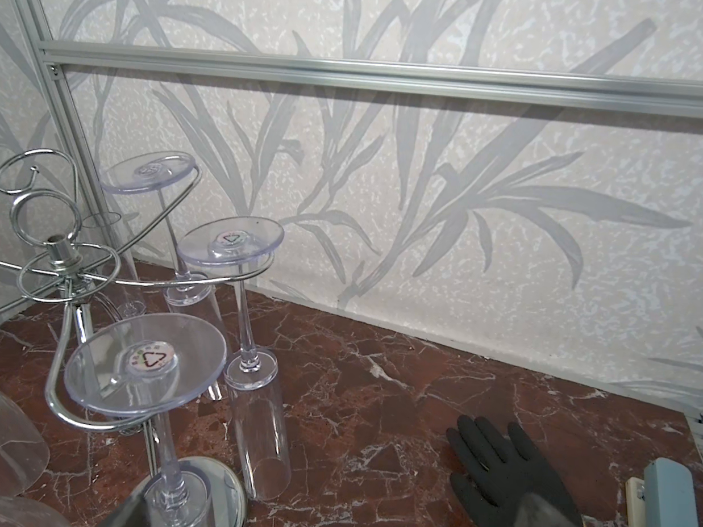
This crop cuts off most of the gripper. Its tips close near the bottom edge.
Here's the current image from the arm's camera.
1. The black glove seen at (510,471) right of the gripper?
Yes
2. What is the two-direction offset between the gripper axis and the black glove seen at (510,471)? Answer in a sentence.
The sideways and vertical offset from the gripper's axis to the black glove seen at (510,471) is 0.22 m right and 0.29 m down.
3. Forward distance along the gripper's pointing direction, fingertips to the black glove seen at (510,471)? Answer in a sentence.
Moving straight along its axis, the tool tip reaches the level of the black glove seen at (510,471) after 0.25 m.
